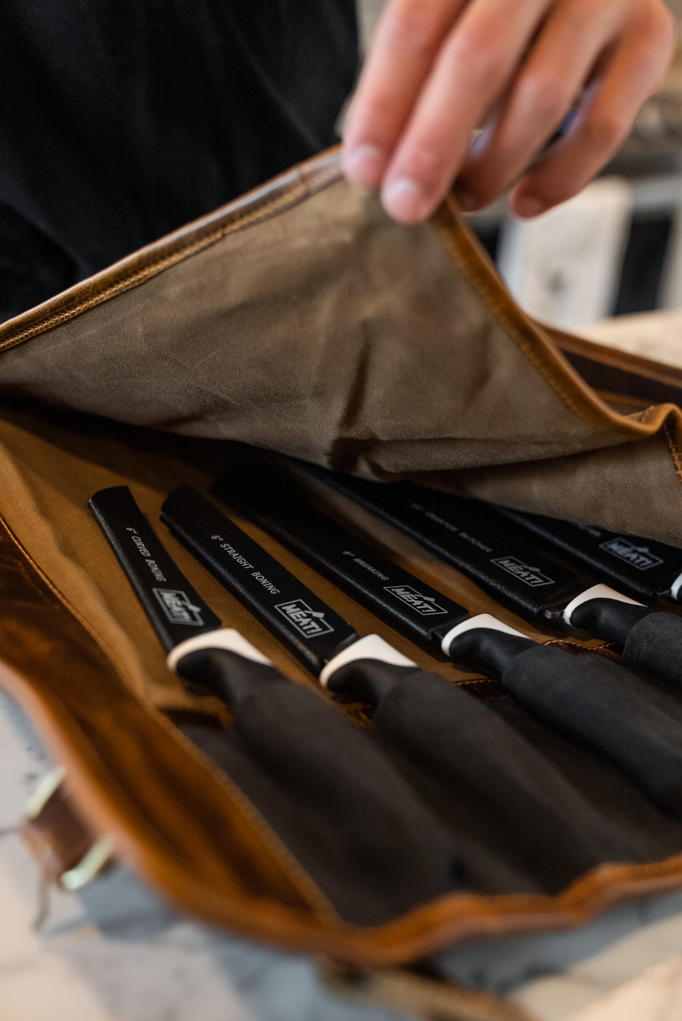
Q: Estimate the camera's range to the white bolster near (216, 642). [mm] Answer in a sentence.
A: The depth of the white bolster near (216, 642) is 504 mm.
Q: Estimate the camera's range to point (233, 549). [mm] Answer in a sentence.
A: The depth of point (233, 549) is 600 mm.
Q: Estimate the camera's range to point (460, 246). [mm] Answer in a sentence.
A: The depth of point (460, 246) is 475 mm.
